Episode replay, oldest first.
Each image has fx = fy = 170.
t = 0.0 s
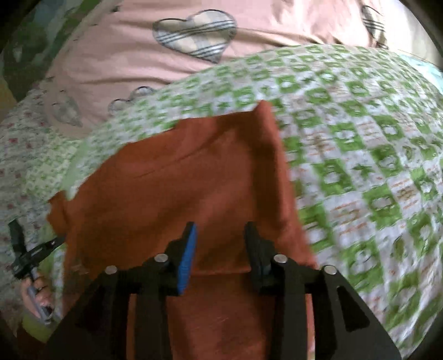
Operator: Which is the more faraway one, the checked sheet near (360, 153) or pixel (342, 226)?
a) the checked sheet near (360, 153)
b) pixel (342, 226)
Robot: a)
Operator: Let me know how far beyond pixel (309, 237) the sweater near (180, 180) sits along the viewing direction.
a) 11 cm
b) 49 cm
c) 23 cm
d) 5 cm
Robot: a)
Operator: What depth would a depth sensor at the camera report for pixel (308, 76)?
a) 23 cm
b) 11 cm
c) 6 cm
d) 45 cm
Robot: a)
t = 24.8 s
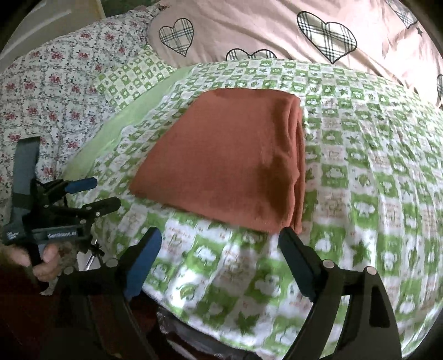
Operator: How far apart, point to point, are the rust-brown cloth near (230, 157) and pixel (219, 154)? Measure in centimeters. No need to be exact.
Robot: 2 cm
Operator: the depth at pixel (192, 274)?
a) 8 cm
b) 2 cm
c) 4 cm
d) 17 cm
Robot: d)
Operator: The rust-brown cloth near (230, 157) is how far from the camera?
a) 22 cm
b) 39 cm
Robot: a)
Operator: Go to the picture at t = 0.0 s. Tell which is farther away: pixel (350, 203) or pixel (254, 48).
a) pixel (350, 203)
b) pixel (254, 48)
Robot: b)
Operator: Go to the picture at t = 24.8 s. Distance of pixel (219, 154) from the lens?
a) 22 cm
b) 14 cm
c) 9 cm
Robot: a)
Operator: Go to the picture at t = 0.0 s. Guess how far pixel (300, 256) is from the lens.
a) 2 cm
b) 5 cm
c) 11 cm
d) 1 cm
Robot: c)
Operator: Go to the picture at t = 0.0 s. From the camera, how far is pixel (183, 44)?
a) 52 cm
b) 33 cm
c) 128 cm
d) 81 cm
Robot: b)
